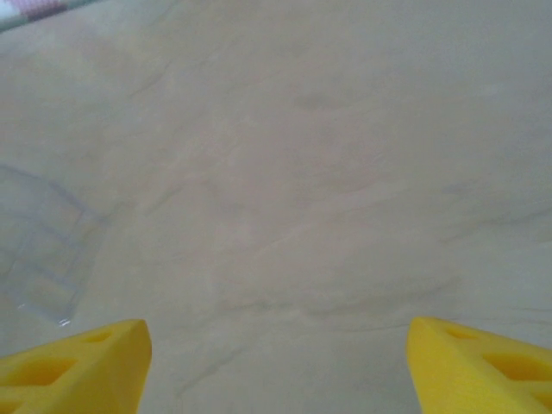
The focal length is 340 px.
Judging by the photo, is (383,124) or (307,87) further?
(307,87)

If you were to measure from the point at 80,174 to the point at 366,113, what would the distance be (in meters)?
0.29

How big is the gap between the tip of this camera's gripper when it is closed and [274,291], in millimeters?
139

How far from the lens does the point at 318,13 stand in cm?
28.2

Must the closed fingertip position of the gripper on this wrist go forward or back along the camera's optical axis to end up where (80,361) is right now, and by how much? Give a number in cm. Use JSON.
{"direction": "back", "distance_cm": 2.5}

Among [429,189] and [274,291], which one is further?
[274,291]

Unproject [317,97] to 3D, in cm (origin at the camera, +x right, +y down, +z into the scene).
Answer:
(3.5, -8.5, 25.9)

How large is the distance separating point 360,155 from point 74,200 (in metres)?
0.28

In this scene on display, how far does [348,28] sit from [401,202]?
14.9 cm

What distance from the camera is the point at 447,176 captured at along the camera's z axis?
207 millimetres

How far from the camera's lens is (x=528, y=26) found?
0.698ft

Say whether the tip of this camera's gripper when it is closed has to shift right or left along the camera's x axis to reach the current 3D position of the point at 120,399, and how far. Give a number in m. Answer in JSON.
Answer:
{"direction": "left", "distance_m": 0.036}

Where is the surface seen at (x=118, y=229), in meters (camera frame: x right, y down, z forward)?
(-0.138, 0.019, 0.303)

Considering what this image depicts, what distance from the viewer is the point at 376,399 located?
189mm

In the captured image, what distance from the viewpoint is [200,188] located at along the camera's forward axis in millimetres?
279

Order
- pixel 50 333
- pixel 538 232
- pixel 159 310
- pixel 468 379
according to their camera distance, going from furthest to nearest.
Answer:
pixel 50 333
pixel 159 310
pixel 538 232
pixel 468 379

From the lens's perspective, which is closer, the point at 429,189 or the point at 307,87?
the point at 429,189

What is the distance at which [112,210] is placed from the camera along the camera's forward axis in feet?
1.03

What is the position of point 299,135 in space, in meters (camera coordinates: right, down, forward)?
(0.021, -0.055, 0.256)

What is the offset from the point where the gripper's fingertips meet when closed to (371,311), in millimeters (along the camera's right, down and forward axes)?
(58, 27, 110)

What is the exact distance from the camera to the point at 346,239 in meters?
0.22

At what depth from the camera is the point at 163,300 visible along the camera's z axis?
0.864 ft

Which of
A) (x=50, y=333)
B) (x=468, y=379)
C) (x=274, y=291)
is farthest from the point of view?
(x=50, y=333)

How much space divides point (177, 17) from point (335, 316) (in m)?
0.34

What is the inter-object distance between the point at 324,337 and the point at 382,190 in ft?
0.33

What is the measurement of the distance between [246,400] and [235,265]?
0.09 m

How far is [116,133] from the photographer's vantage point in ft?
1.12
